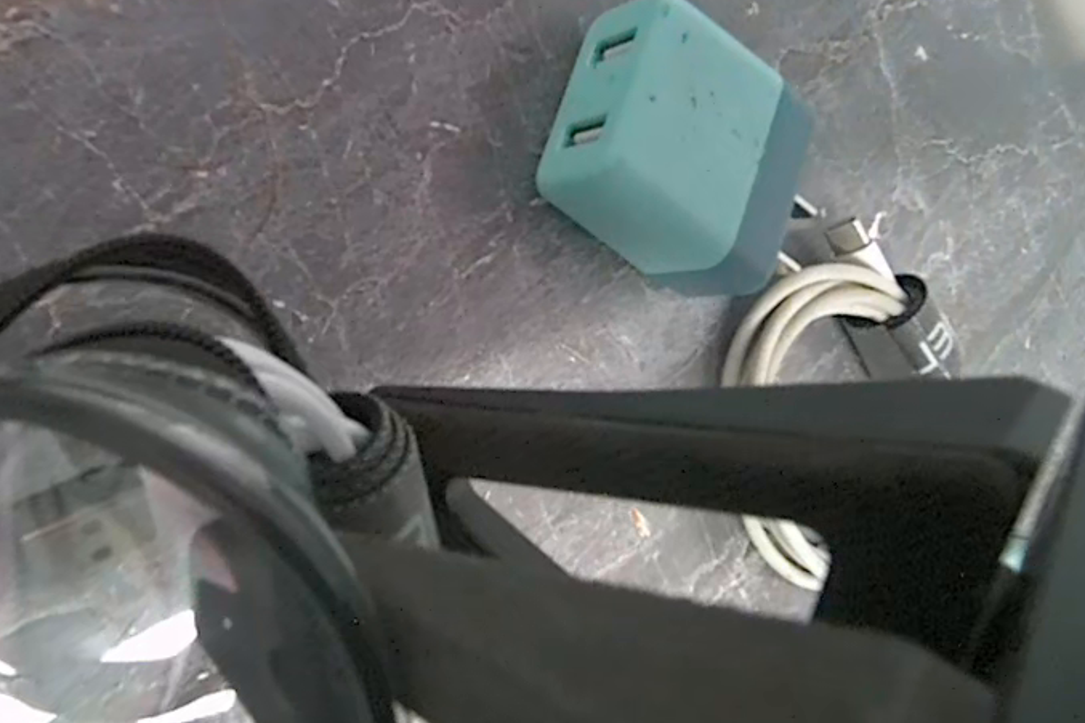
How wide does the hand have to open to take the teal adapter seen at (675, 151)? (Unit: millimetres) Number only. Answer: 51
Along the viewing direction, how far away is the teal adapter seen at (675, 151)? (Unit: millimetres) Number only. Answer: 200
